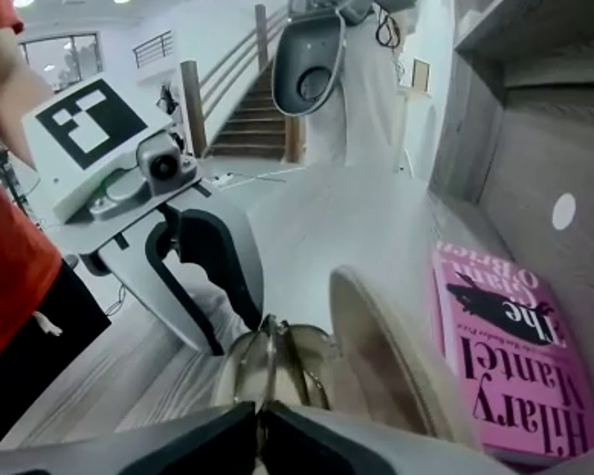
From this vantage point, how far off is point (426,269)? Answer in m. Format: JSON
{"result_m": 0.277}
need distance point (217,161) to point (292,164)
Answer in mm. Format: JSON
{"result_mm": 946}
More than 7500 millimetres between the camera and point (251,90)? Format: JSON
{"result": false}
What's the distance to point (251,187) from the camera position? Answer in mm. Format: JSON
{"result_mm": 2044}
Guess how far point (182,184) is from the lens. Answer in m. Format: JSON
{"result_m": 0.153}
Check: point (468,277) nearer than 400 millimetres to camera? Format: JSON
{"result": true}
